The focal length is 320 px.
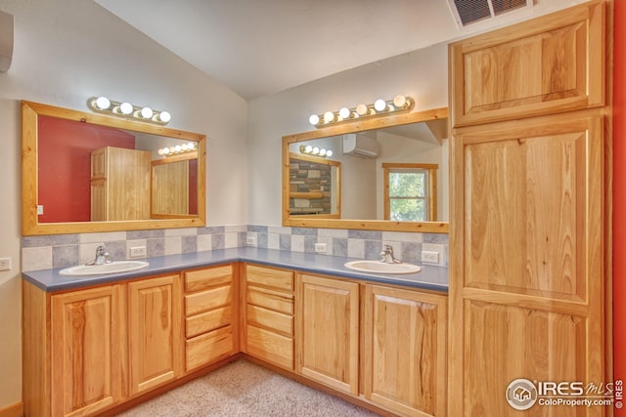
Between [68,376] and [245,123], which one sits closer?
[68,376]

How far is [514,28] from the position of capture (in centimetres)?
136

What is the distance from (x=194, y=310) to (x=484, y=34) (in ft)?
8.02

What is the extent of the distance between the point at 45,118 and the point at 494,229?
2.78 meters

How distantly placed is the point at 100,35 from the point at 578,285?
3285 mm

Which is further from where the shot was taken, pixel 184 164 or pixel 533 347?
pixel 184 164

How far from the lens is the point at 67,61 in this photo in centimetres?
220

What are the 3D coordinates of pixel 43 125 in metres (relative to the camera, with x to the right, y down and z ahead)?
(-1.79, -0.55, 2.11)

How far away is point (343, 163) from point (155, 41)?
1.90 meters

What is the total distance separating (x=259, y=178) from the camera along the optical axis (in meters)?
3.30

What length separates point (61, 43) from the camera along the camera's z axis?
2.17 m

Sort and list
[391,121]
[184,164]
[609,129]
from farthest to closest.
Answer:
1. [184,164]
2. [391,121]
3. [609,129]

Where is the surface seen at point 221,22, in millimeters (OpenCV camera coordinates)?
(-674, -1370, 2334)

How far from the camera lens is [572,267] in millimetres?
1272

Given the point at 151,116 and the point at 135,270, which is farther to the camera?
the point at 151,116

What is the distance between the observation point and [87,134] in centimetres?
231

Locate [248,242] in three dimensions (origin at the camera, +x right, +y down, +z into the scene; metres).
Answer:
(-0.68, 0.36, 3.35)

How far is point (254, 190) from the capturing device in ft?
11.0

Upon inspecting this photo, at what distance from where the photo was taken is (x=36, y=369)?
183 cm

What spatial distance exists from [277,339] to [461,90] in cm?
206

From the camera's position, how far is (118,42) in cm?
246

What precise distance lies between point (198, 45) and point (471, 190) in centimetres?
242

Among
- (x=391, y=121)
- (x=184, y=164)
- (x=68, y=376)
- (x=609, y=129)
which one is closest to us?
(x=609, y=129)
